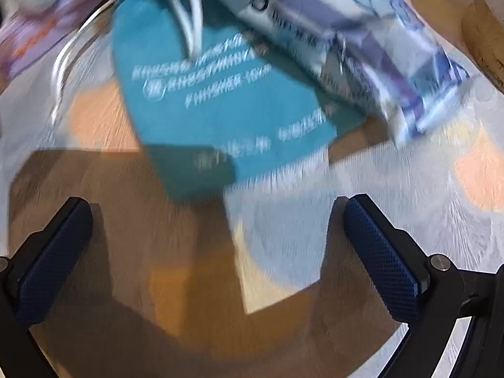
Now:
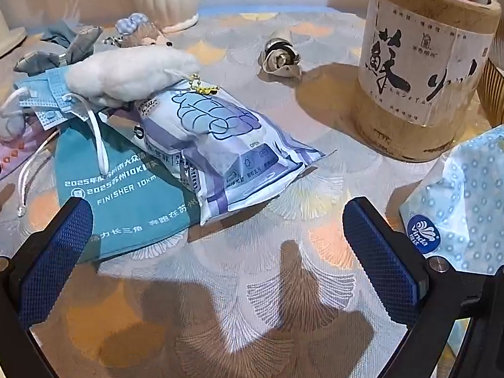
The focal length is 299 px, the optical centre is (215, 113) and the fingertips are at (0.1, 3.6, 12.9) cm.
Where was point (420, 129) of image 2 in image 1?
out of view
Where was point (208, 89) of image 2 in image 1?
out of view
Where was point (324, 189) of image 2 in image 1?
[461, 114]
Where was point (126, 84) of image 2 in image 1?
out of view
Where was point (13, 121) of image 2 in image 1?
out of view
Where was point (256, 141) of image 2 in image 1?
[435, 41]
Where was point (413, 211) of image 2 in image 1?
out of view
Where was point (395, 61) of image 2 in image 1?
out of view
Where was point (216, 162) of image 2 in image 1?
[402, 58]
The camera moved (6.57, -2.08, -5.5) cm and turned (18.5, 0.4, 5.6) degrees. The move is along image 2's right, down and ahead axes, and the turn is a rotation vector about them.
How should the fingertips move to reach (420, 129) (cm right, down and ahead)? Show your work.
Same point in image 1: out of view, so can't triangulate
Estimated depth ≈ 16.0 cm
Right of the camera ≈ 13.2 cm
Down from the camera ≈ 1.0 cm
Offset = (right, down, depth) - fingertips = (13.2, 1.0, 16.0) - (0.1, 3.6, 12.9) = (13.1, -2.6, 3.1) cm
Between the fingers? no
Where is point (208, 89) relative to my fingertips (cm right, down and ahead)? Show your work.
Same point in image 1: out of view, so can't triangulate
Estimated depth ≈ 18.7 cm
Right of the camera = (x - centre x) * depth / focal length = (208 - 215) * 18.7 / 299 = -0.4 cm
Down from the camera = (y - centre y) * depth / focal length = (89 - 113) * 18.7 / 299 = -1.5 cm
Offset = (right, down, depth) - fingertips = (-0.4, -1.5, 18.7) - (0.1, 3.6, 12.9) = (-0.5, -5.1, 5.8) cm
Between the fingers? no
